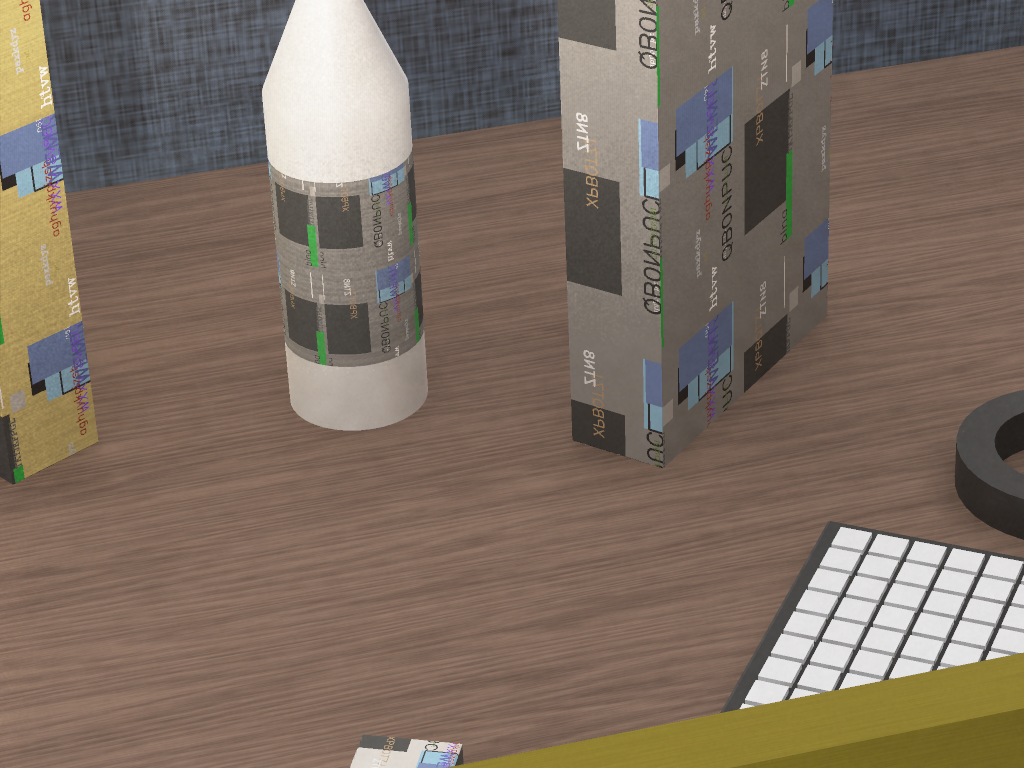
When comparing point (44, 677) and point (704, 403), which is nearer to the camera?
point (44, 677)

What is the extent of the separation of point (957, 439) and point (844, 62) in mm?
548

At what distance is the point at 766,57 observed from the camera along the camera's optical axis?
151.1cm

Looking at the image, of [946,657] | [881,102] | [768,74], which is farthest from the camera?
[881,102]

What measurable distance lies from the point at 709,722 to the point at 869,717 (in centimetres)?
3.7

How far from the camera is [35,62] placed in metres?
1.456

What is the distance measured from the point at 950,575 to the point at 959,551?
21 millimetres

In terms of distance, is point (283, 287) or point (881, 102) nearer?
point (283, 287)

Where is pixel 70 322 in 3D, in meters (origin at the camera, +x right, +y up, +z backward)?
(-0.231, 0.032, -1.533)

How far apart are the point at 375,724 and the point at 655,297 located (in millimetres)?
273

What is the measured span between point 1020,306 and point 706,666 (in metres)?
0.385

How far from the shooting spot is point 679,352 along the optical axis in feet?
4.964

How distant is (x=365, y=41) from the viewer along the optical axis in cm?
148.4

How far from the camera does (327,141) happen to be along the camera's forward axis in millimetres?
1488

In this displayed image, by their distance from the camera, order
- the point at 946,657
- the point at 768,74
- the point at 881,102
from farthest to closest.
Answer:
the point at 881,102
the point at 768,74
the point at 946,657

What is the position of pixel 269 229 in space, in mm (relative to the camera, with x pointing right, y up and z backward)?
(-148, 94, -1780)

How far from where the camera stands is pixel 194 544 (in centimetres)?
149.0

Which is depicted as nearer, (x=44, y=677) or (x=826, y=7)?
(x=44, y=677)

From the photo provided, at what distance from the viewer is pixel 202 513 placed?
1514mm

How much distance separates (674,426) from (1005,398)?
0.174 meters

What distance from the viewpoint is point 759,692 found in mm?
1338

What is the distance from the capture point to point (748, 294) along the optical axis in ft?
5.137

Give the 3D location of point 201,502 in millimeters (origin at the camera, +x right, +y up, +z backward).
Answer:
(-162, -62, -1523)
